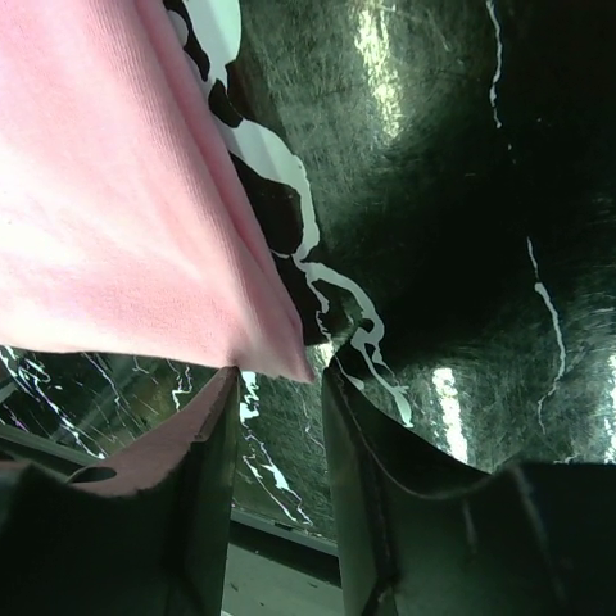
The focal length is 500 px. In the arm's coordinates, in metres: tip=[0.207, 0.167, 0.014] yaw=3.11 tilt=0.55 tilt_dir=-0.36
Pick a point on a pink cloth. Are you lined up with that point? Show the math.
Pink cloth: pixel (59, 208)
Where the gripper would land: (280, 378)
Gap right in the picture ≈ -0.071 m
Gap up in the picture ≈ 0.041 m
Picture right, in the arm's axes = (cos(yaw), sin(yaw)) = (cos(3.11), sin(3.11)) = (-1.000, 0.032)
Picture up, in the arm's axes = (-sin(yaw), cos(yaw)) = (-0.032, -1.000)
Move = gap right × picture right + gap up × picture up = -0.071 × (-1.000, 0.032) + 0.041 × (-0.032, -1.000) = (0.070, -0.043) m
Target = tip + move = (0.207, 0.167) + (0.070, -0.043) = (0.277, 0.124) m
Distance to move = √(0.070² + (-0.043)²) = 0.082 m
Lined up (within 0.02 m)? 0.082 ≥ 0.02, so no
